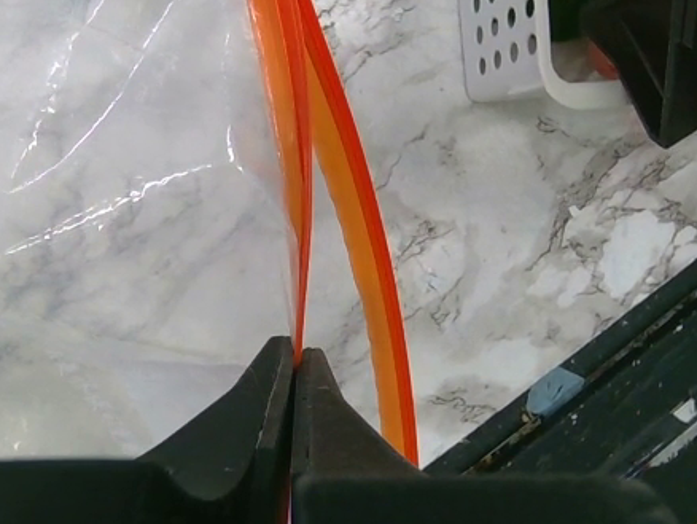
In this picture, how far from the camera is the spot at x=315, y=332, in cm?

It's roughly 32.3 centimeters from the lens.

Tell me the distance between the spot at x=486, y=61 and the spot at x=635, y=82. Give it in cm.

Just about 7.1 centimeters.

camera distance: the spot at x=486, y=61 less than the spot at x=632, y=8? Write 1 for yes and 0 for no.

0

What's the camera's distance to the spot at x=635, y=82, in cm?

Roughly 25.5 centimeters.

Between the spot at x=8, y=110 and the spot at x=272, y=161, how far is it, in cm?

12.1 centimeters

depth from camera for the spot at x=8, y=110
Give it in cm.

I'd estimate 27.2 centimeters.

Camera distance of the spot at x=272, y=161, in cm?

Estimated at 30.9 centimeters.

